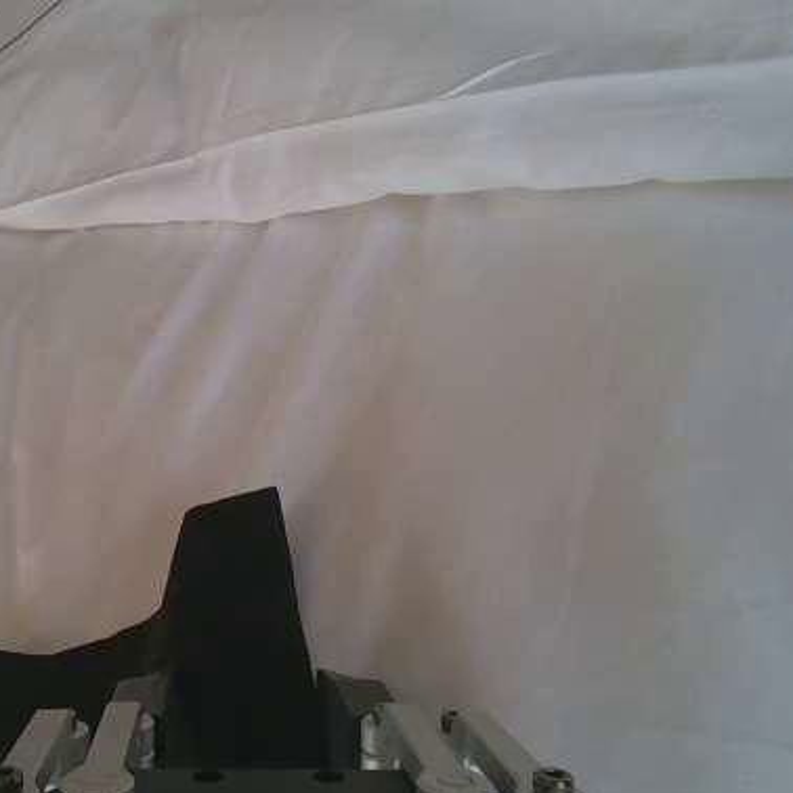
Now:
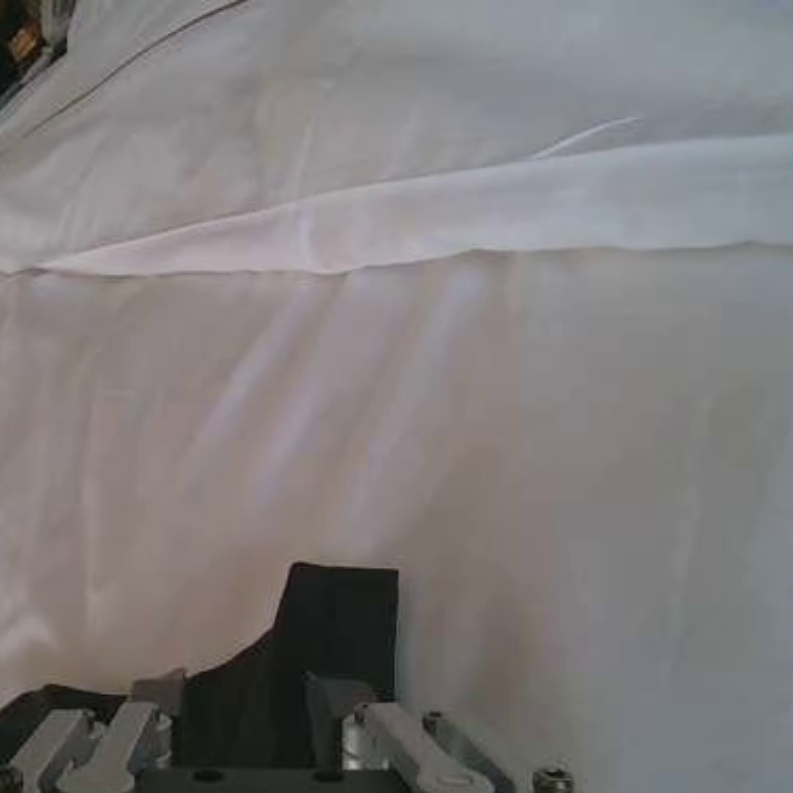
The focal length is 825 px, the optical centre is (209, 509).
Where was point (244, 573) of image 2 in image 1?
[167, 530]
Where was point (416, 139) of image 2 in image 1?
[332, 80]
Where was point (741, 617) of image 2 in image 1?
[633, 557]
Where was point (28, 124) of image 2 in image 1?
out of view
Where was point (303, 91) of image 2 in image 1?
[223, 32]
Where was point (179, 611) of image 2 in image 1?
[105, 570]
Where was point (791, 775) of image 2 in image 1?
[674, 709]
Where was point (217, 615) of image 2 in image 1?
[141, 573]
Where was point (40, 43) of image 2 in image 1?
out of view
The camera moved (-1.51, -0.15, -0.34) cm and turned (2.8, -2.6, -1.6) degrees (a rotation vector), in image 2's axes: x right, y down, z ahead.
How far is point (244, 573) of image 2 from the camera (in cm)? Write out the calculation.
Match in image 1: (167, 530)
Lens distortion: small
With the camera's turn undone = (167, 530) rotated by (-2.8, 2.6, 1.6) degrees = (203, 570)
Shift in x = 203 - 244 = -41 px
Pixels from centre = 203 - 209 = -6 px
Depth = (focal length × move right - pixels from centre × move ahead) / shift = (825 × (-1.51) - (-6) × (-0.34)) / (-41) = (-1245.75 - 2.04) / (-41) = -1247.79 / (-41) = 30.4 cm
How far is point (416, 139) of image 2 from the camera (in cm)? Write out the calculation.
Match in image 1: (332, 80)
Lens distortion: small
With the camera's turn undone = (332, 80) rotated by (-2.8, 2.6, 1.6) degrees = (378, 131)
Shift in x = 378 - 416 = -38 px
Pixels from centre = 378 - 209 = 169 px
Depth = (focal length × move right - pixels from centre × move ahead) / shift = (825 × (-1.51) - 169 × (-0.34)) / (-38) = (-1245.75 - (-57.46)) / (-38) = -1188.29 / (-38) = 31.3 cm
